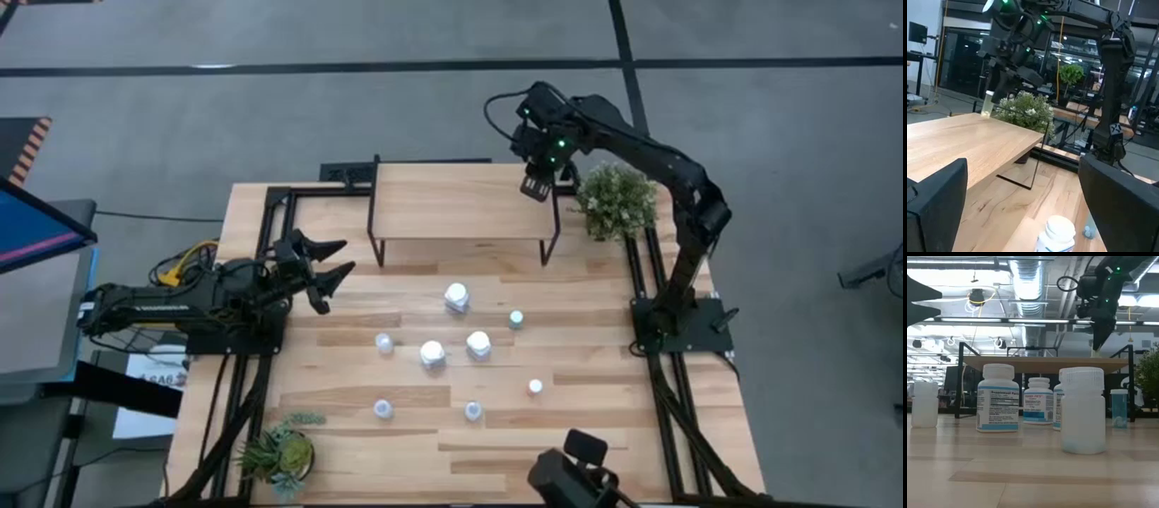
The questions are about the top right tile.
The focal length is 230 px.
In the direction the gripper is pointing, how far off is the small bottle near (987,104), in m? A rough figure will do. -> 0.41 m
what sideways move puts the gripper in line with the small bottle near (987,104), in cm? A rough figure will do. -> 5 cm to the left
